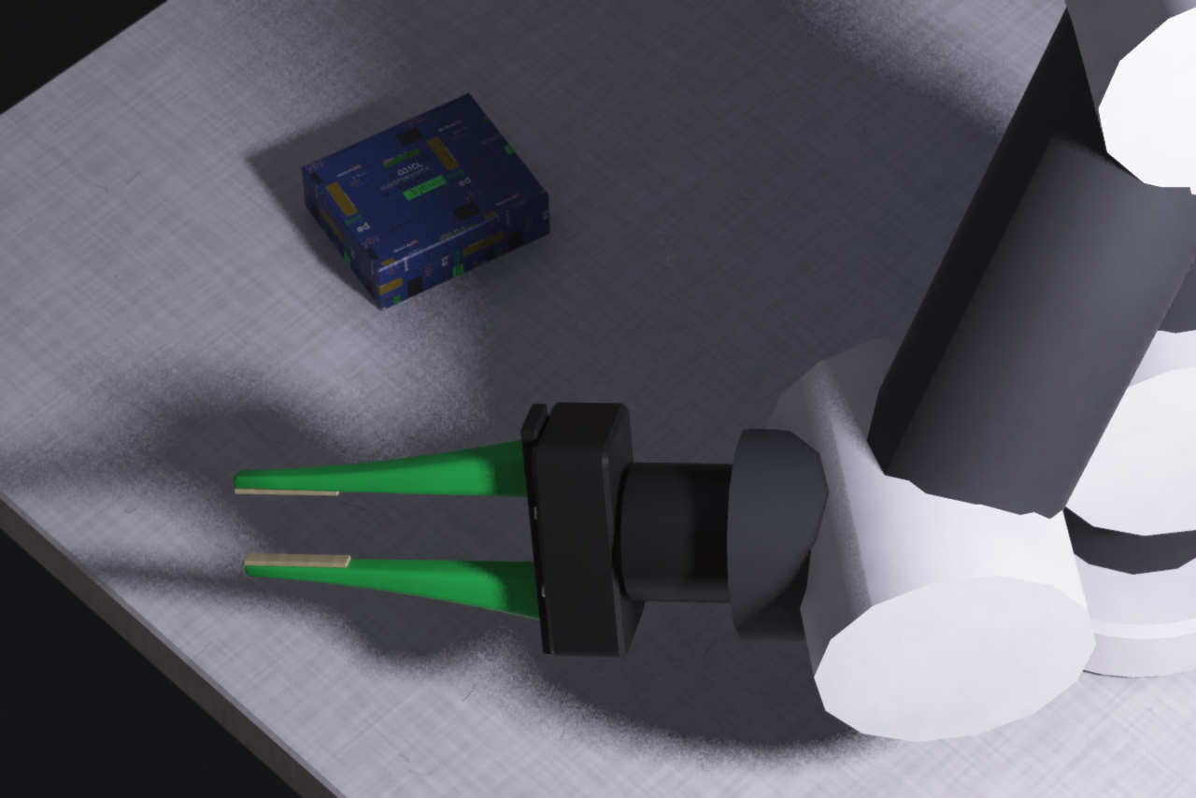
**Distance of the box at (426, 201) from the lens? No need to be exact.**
6 ft

